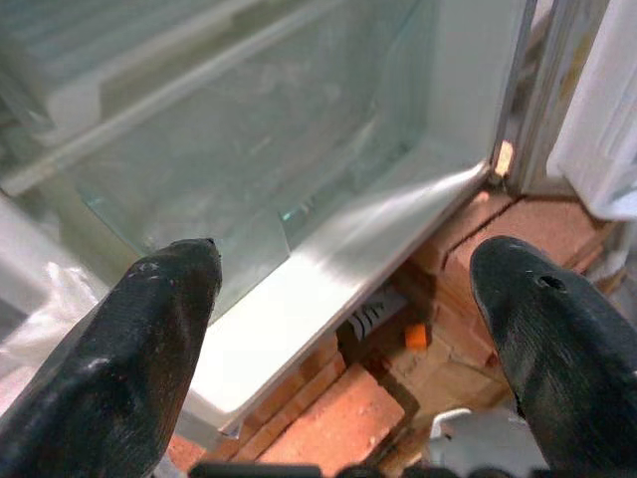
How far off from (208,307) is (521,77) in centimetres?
39.6

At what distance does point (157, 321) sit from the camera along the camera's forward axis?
6.6cm

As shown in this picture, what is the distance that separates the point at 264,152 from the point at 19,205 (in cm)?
18.1

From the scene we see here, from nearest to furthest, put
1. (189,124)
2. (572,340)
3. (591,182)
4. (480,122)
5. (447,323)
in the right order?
(572,340) → (189,124) → (591,182) → (480,122) → (447,323)

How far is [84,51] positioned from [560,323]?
9.87 inches

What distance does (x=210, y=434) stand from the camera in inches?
13.66

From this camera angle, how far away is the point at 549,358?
0.071m

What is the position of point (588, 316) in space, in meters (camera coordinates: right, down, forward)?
(0.042, 0.013, 0.064)

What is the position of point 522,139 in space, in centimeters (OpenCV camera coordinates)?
(21.2, -10.4, 42.9)

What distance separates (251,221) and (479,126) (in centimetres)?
27.6

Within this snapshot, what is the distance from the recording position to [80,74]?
21.5 cm

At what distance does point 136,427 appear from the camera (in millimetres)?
64

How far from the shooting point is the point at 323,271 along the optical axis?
42.5 centimetres

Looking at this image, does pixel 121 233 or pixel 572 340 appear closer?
pixel 572 340

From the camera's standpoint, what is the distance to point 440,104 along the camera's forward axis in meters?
0.465

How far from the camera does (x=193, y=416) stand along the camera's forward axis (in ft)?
1.055

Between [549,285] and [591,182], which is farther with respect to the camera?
[591,182]

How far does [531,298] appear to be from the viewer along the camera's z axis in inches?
2.93

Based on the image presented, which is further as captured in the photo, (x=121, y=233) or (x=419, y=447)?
(x=419, y=447)

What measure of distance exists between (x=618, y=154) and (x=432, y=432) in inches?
15.33

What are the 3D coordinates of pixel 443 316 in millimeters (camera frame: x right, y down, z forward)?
(174, 114, 584)

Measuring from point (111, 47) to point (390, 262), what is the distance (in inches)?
12.08

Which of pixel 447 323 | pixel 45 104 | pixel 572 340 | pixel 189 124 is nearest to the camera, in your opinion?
pixel 572 340
